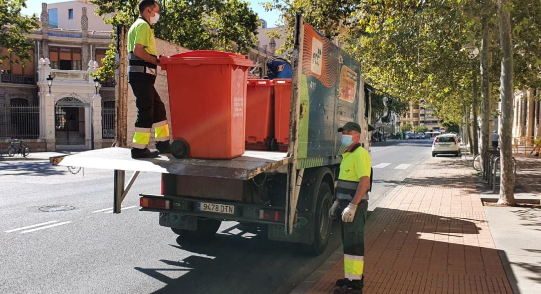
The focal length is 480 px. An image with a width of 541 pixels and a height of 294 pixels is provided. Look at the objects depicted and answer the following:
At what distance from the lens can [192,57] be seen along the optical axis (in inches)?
205

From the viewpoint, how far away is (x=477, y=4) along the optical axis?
35.2 feet

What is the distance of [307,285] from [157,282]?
1.61 m

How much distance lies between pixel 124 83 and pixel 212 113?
4.82ft

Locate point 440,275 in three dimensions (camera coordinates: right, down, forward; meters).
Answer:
(1.83, 1.39, 5.23)

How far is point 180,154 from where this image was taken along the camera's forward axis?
5.21m

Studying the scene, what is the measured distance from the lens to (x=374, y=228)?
7.97 metres

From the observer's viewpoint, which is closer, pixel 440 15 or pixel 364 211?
pixel 364 211

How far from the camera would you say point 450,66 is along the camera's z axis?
63.8 ft

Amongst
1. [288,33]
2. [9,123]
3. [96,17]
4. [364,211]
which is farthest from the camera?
[96,17]

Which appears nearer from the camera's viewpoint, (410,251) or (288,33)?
(410,251)

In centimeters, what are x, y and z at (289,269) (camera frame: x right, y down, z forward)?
(23, 147, 583)

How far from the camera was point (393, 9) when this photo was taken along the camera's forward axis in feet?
43.9

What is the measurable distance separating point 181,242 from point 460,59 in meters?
16.9

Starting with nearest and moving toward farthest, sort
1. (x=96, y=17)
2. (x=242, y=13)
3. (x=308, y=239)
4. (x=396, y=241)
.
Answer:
1. (x=308, y=239)
2. (x=396, y=241)
3. (x=242, y=13)
4. (x=96, y=17)

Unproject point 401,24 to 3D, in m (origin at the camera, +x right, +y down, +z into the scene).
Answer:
(3.39, -3.16, 12.53)

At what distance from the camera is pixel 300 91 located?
527cm

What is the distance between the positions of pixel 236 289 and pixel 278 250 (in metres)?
1.73

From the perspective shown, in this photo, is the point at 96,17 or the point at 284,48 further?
the point at 96,17

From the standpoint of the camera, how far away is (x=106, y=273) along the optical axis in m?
5.40

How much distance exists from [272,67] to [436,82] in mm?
9053

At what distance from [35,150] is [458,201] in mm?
27743

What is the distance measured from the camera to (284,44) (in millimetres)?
18562
